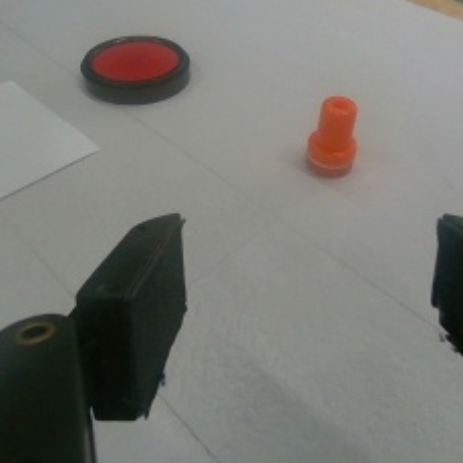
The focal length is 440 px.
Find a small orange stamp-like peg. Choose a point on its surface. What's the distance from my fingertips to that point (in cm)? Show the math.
Where the fingertips would meet: at (305, 254), depth ≈ 11.2 cm
Small orange stamp-like peg: at (333, 135), depth ≈ 21.9 cm
Forward = object depth − fingertip depth = 21.9 − 11.2 = 10.7 cm
Right of the fingertips ≈ 2.3 cm
Down from the fingertips ≈ -5.2 cm
Total distance = √(forward² + right² + down²) = √(10.7² + 2.3² + (-5.2)²) = 12.1 cm
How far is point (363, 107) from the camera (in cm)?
28.0
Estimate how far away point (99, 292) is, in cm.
6.9
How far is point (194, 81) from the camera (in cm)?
29.1
